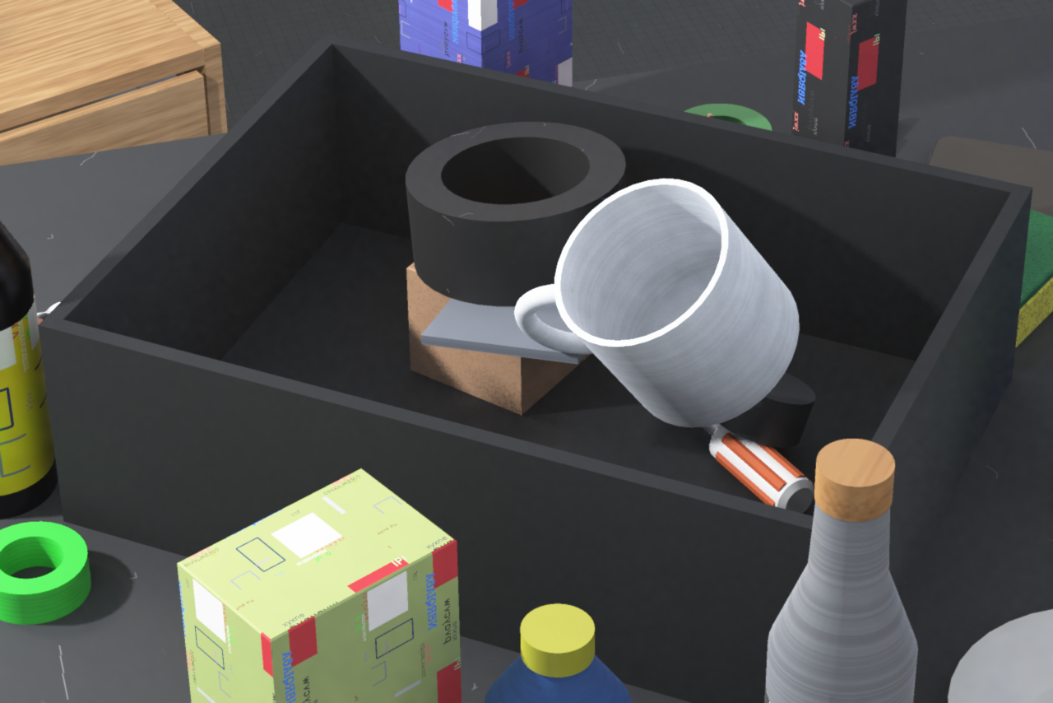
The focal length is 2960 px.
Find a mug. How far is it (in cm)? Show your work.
Pixel: (655, 283)
Opposite edges: (575, 230), (772, 387)
Span in the image = sqrt((772 - 575)**2 + (387 - 230)**2) = 252 px
Physical span ~ 11.8 cm
Depth = focal length * physical span / span in the image = 2960 * 11.8 / 252 = 138.6 cm
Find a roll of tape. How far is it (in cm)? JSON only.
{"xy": [47, 588], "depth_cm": 140.3}
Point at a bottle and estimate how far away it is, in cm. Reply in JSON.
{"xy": [846, 593], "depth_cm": 115.1}
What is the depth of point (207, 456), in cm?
140.5
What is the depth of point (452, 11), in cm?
163.9
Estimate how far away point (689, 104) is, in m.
1.791
